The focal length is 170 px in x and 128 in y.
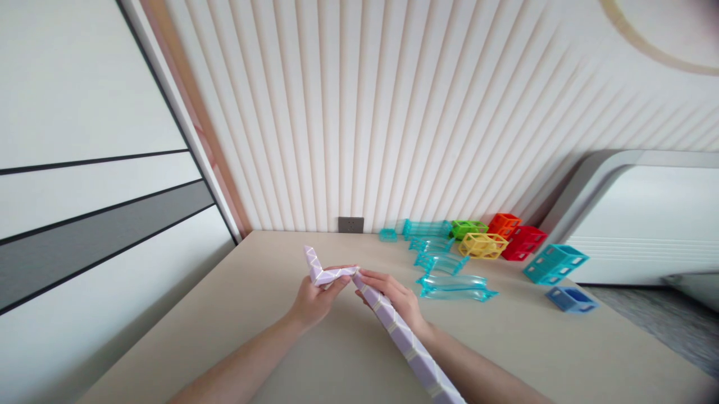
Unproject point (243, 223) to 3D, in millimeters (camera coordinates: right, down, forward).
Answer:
(-404, 129, 635)

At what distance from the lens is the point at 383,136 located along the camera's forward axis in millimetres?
436

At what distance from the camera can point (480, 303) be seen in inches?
15.50

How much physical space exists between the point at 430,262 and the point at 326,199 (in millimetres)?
371

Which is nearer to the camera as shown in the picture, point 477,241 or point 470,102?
point 470,102

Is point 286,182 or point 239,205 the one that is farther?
point 239,205

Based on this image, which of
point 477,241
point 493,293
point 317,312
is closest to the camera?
point 317,312

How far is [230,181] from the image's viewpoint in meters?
0.53

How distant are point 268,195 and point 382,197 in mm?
365

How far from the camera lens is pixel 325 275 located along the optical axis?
28.6 centimetres

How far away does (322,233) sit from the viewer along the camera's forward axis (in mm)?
638

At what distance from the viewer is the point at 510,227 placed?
55.9 cm

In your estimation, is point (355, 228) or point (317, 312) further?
point (355, 228)

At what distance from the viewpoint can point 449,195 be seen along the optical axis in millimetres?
541

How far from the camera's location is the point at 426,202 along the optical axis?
1.825 ft

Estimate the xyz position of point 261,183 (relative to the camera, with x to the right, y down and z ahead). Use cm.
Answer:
(-28.2, -5.4, 53.0)

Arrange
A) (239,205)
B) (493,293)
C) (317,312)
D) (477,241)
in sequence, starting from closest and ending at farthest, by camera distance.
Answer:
(317,312) → (493,293) → (477,241) → (239,205)

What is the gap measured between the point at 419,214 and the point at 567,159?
425 millimetres

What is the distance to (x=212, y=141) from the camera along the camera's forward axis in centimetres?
45.3

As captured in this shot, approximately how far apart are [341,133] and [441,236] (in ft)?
1.81

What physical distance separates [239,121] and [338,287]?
52.2 cm

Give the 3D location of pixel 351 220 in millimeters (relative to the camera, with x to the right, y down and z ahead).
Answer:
(-10, 108, 599)

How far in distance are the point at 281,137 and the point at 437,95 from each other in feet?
1.25
